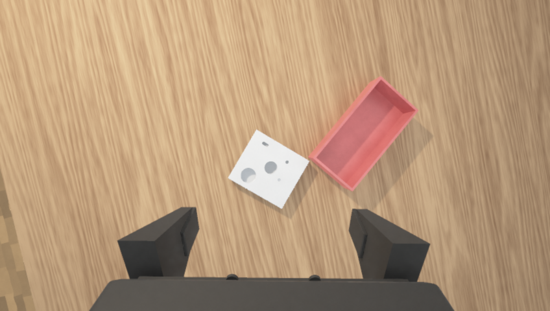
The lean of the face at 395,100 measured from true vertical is 0°.
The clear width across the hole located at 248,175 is 2.3 cm.
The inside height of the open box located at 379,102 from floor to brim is 3.2 cm.
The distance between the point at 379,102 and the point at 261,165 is 21.5 cm.
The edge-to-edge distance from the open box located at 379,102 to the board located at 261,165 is 0.5 cm.
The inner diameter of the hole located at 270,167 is 2.0 cm.
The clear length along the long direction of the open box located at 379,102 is 15.1 cm.
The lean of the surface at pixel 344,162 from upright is 90°.
